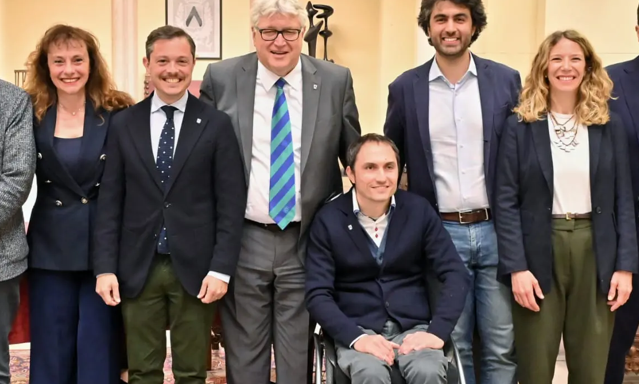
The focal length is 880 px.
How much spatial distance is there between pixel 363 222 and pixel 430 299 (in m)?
0.37

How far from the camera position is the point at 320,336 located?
3.06m

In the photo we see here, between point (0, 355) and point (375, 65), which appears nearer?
point (0, 355)

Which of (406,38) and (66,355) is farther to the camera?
(406,38)

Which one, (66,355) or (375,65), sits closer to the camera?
(66,355)

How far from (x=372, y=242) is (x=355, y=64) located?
534 cm

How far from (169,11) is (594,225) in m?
5.73

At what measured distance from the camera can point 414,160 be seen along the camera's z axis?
3.33 m

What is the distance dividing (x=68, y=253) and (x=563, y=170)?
5.84 feet

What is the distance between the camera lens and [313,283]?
3.07 meters

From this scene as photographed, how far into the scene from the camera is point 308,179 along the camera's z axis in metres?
3.26

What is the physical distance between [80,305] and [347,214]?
3.44ft

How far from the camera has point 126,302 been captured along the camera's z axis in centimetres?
311

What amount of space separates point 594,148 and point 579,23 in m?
2.18

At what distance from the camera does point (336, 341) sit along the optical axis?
9.88 feet

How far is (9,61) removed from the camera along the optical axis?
7.94 meters

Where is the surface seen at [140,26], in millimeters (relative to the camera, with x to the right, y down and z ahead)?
(-1615, -1484, 8031)

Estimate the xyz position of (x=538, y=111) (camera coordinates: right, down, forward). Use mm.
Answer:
(772, -282, 3119)

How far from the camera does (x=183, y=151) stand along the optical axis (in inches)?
121

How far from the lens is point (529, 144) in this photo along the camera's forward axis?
3.10 m

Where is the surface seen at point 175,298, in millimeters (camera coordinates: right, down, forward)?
(-515, 380, 3121)
